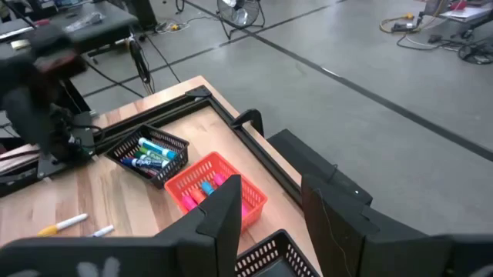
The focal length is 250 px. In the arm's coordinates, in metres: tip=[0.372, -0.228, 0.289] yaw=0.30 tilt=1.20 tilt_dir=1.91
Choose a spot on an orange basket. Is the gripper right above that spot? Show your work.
Orange basket: pixel (212, 165)
Spot straight below the gripper: below the image
Offset right in the image ≈ -0.105 m
Offset up in the image ≈ 0.255 m
Image right, in the arm's axes = (cos(yaw), sin(yaw)) = (cos(0.30), sin(0.30)) = (0.955, 0.296)
Image up, in the arm's axes = (-sin(yaw), cos(yaw)) = (-0.296, 0.955)
Move = offset right * image right + offset up * image up = -0.105 * (0.955, 0.296) + 0.255 * (-0.296, 0.955) = (-0.176, 0.212) m
New position = tip + move = (0.372, -0.228) + (-0.176, 0.212) = (0.196, -0.016) m
Distance to move = sqrt((-0.176)^2 + 0.212^2) = 0.276 m
Lined up (within 0.02 m)? 0.276 >= 0.02, so no
